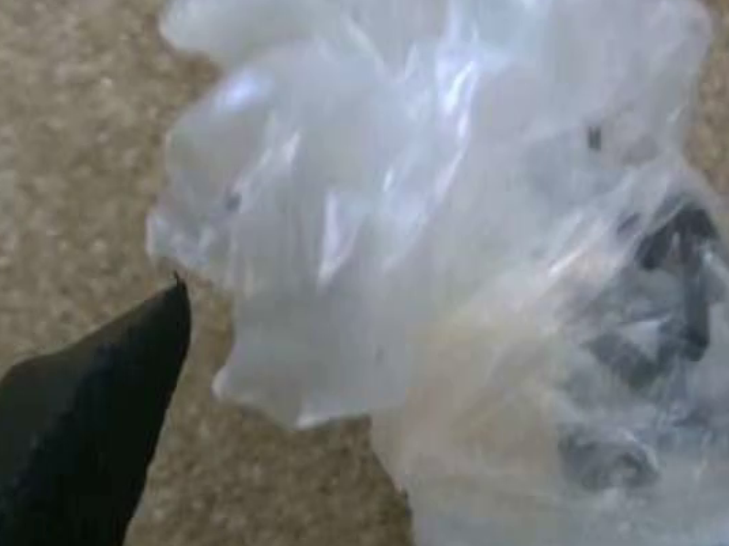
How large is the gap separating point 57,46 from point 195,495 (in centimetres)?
7.5

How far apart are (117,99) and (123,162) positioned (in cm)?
1.0

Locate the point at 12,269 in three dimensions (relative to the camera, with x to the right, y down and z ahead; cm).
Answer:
(-6.9, 0.0, 13.3)

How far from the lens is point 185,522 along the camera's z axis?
0.410 feet

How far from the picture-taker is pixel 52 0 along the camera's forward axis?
0.14 meters

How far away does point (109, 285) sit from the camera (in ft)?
0.43

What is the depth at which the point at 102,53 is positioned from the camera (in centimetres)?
14.0

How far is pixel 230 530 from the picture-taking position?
0.12 metres

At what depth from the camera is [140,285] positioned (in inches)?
5.23

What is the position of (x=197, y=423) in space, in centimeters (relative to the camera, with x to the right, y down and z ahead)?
(-3.2, 2.2, 12.8)

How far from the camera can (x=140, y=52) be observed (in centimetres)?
14.0

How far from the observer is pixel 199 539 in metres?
0.12

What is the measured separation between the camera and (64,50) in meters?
0.14

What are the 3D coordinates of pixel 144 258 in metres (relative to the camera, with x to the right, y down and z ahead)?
(-0.044, -0.002, 0.134)
